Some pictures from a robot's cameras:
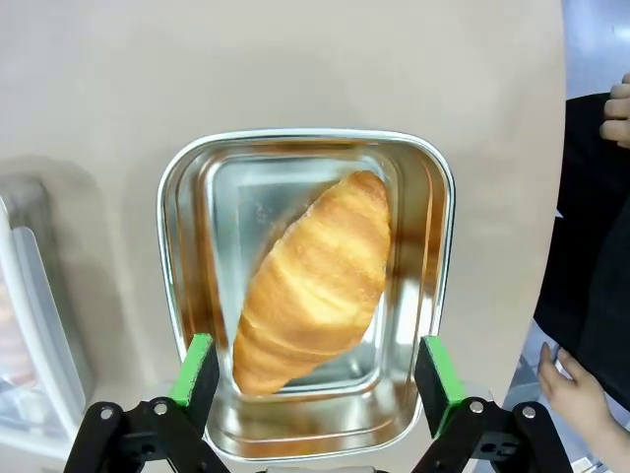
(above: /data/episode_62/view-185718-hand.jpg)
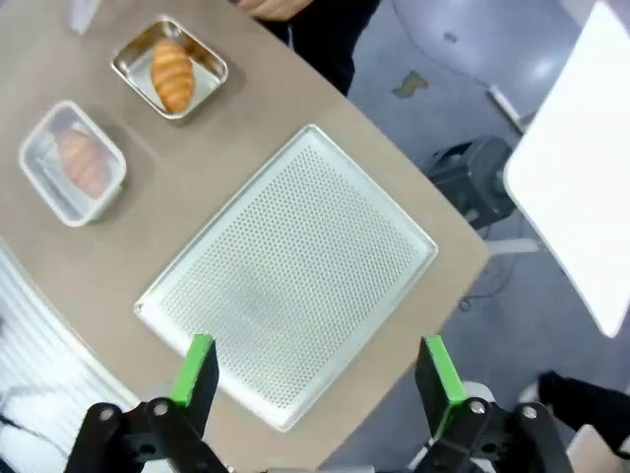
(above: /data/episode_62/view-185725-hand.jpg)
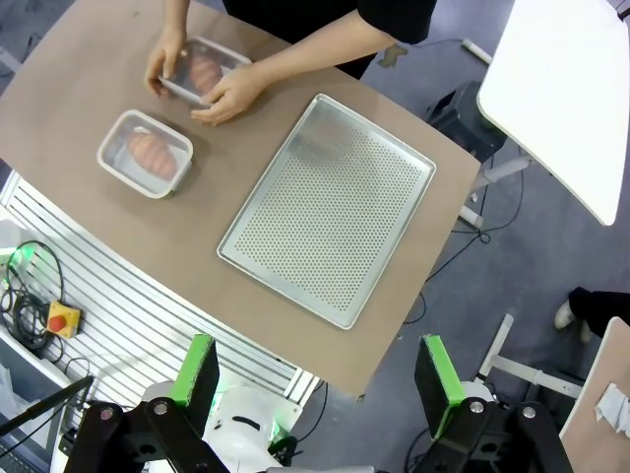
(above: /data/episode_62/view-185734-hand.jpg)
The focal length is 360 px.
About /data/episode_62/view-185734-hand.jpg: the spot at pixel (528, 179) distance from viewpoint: 177 cm
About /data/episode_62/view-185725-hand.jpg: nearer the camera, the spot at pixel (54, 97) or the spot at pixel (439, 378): the spot at pixel (439, 378)
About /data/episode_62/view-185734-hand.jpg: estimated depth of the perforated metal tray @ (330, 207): 72 cm
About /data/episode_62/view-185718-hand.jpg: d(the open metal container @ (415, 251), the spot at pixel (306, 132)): 9 cm
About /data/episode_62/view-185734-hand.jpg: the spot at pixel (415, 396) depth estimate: 164 cm
